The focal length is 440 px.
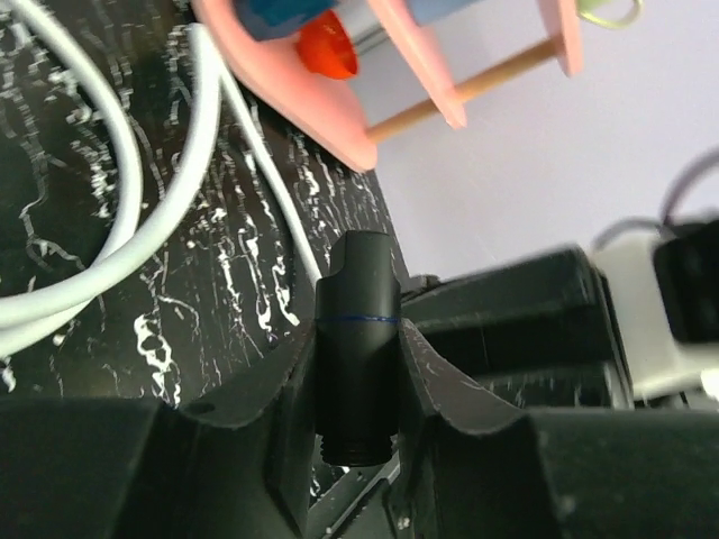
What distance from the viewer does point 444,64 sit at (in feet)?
2.24

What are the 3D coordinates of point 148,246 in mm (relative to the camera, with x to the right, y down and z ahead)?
(-114, -15, 235)

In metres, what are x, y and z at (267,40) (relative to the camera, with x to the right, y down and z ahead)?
(-0.113, -0.282, 0.526)

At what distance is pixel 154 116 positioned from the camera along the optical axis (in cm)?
38.1

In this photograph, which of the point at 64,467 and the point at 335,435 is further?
the point at 335,435

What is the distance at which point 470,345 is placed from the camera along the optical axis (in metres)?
0.18

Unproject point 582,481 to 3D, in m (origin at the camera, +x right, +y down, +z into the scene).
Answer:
(0.017, 0.016, 0.033)

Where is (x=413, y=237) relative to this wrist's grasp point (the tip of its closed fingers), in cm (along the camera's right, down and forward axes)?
(10.7, -9.1, 72.4)

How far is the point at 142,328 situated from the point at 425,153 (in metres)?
0.67

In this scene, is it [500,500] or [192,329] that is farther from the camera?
[192,329]

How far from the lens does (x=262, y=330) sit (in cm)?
41.8

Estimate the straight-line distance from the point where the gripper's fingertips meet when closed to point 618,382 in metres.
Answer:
0.10

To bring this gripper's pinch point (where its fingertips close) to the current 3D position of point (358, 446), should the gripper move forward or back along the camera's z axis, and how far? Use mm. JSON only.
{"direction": "back", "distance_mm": 34}

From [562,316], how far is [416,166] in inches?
28.77

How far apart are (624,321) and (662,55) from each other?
734 mm

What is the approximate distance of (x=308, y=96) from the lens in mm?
610

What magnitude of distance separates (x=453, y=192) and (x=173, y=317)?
623 mm

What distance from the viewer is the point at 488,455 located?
46mm

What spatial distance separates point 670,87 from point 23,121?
2.754 ft

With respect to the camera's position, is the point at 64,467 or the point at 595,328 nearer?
the point at 64,467

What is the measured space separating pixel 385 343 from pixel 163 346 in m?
0.25

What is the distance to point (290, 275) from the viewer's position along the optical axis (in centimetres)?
48.5

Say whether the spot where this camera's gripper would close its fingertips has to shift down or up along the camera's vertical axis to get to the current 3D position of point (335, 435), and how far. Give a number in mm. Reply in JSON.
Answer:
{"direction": "down", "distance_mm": 24}

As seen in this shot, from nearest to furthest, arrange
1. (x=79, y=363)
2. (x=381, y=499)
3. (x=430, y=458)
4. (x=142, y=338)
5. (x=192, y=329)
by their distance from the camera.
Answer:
(x=430, y=458)
(x=79, y=363)
(x=142, y=338)
(x=192, y=329)
(x=381, y=499)

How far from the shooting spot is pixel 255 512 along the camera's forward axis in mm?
68

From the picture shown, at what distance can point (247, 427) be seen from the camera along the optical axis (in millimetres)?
61

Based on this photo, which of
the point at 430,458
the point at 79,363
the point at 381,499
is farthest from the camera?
the point at 381,499
